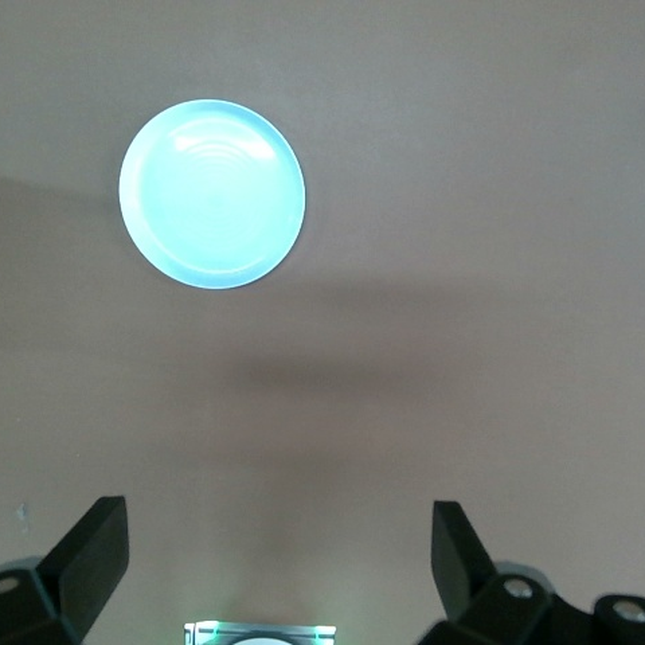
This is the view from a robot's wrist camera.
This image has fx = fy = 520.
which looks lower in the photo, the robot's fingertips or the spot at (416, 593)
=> the spot at (416, 593)
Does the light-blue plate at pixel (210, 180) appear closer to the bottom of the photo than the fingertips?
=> no
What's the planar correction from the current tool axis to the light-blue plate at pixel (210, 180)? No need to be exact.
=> 10 centimeters left and 16 centimeters up
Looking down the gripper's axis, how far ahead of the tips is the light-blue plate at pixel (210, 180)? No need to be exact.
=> 39 centimeters
